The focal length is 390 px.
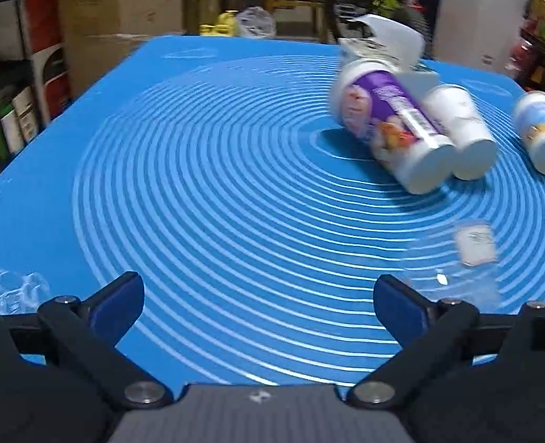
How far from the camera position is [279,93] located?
454 mm

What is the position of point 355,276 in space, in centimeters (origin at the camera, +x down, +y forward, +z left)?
(3.6, 25.0, -5.4)

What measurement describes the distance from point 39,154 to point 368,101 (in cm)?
31.7

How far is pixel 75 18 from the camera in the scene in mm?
920

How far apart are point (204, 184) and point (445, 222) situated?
0.650ft

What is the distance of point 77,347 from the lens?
7.2 cm

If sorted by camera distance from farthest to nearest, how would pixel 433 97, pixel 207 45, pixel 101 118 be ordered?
pixel 207 45 → pixel 101 118 → pixel 433 97

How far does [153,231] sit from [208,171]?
8.4 cm

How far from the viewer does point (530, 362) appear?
0.201ft

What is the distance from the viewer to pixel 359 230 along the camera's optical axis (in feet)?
0.927

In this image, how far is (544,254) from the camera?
266 millimetres

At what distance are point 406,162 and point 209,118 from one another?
21.3 cm

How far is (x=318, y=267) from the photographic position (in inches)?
10.04

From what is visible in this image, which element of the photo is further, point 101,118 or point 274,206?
point 101,118

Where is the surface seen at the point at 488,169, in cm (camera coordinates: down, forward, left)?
(-4.5, 32.6, -20.4)

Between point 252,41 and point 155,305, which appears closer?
point 155,305

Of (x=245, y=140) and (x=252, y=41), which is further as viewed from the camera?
(x=252, y=41)

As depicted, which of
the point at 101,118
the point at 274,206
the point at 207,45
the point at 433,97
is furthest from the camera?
the point at 207,45

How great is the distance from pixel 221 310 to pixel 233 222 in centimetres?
7.8

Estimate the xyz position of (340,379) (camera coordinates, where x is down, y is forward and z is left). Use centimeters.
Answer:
(8.5, 19.5, -3.6)

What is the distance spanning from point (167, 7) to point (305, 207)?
112.4 centimetres

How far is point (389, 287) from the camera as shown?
0.130 metres

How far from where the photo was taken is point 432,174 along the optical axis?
0.299 m
